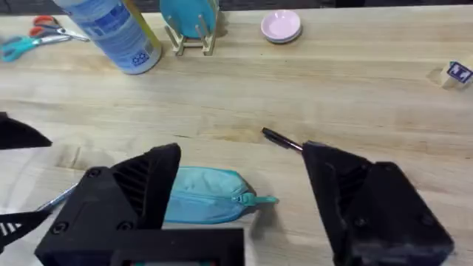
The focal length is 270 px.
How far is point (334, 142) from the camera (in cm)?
44.3
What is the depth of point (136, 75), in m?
0.594
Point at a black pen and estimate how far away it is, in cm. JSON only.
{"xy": [273, 136], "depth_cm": 45.9}
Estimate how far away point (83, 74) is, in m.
0.629
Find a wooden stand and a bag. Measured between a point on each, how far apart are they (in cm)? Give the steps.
Wooden stand: pixel (181, 41), depth ≈ 58.4 cm
Bag: pixel (211, 199), depth ≈ 35.9 cm
Difference in the image plane ≈ 29.6 cm
Depth difference = 58.4 - 35.9 = 22.5 cm
Straight-line distance = sqrt(difference in the image plane^2 + depth difference^2) = sqrt(29.6^2 + 22.5^2) = 37.2 cm
